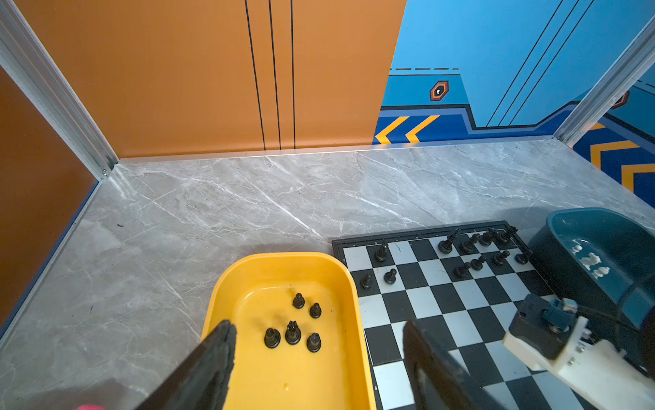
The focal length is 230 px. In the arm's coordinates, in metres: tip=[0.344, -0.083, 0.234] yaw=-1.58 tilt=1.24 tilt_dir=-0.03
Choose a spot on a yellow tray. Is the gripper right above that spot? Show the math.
Yellow tray: at (285, 376)
Spot straight below the gripper: (303, 400)
Offset right in the image ~ -0.021 m
Offset up in the image ~ 0.020 m
Image right, in the arm's axes = (cos(yaw), sin(yaw)) = (cos(-1.58), sin(-1.58)) = (-0.009, -1.000)
Image up, in the arm's axes = (-sin(yaw), cos(yaw)) = (1.000, -0.009)
Move = offset right * image right + offset up * image up = -0.021 * (-0.009, -1.000) + 0.020 * (1.000, -0.009) = (0.020, 0.021) m
New position = tip + move = (0.344, -0.083) + (0.020, 0.021) = (0.364, -0.062) m
Distance to move = sqrt(0.020**2 + 0.021**2) = 0.029 m
Lined up (within 0.02 m)? 0.029 >= 0.02, so no
